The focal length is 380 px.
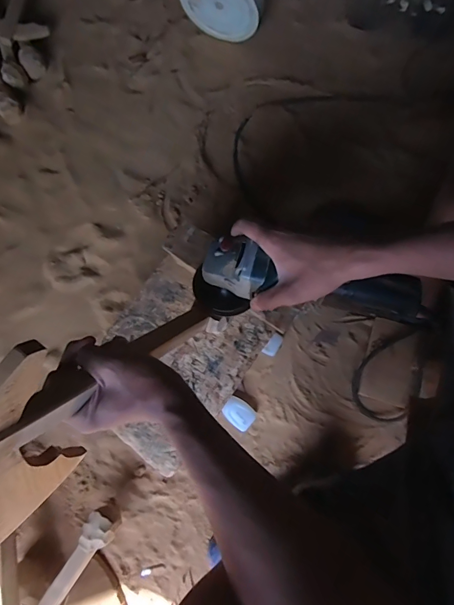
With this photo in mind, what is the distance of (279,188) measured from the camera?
2.580 feet

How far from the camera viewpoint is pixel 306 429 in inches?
27.57

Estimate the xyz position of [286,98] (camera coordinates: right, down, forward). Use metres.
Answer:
(0.131, -0.451, 0.820)

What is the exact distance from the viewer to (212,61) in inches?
32.83

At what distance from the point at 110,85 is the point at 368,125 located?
57.8cm

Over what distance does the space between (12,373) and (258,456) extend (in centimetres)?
52.6

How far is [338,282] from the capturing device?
386 millimetres

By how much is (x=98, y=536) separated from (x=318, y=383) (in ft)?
1.444

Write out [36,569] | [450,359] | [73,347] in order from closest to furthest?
[73,347] → [450,359] → [36,569]

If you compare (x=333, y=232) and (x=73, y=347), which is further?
(x=333, y=232)

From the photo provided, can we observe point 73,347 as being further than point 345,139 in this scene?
No

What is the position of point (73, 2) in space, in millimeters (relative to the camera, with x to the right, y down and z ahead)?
(-357, -702, 868)

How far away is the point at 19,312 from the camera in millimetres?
780

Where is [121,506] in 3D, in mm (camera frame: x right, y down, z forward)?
(-188, 363, 701)

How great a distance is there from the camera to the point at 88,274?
0.780m

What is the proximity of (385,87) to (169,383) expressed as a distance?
798 mm

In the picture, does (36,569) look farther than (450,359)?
Yes

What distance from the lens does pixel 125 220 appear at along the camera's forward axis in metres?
0.788

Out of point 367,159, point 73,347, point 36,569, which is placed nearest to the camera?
point 73,347

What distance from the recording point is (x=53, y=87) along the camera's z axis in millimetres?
846

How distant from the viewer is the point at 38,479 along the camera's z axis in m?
0.370

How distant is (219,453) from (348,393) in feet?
1.449
